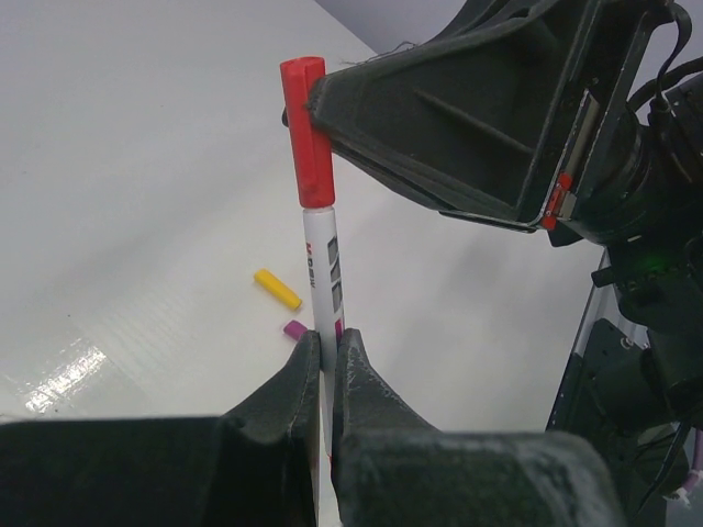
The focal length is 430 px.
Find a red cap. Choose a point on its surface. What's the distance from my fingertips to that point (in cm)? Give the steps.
Where the fingertips would meet: at (333, 339), depth ≈ 14.8 cm
Red cap: at (299, 71), depth ≈ 11.5 cm
Ahead = object depth - fingertip depth = 11.5 - 14.8 = -3.3 cm
Right of the fingertips ≈ -0.7 cm
Down from the fingertips ≈ -7.8 cm
Distance = sqrt(ahead^2 + right^2 + down^2) = sqrt((-3.3)^2 + (-0.7)^2 + (-7.8)^2) = 8.5 cm
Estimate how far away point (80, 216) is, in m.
0.305
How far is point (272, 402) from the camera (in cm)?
8.5
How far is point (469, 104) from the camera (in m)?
0.140
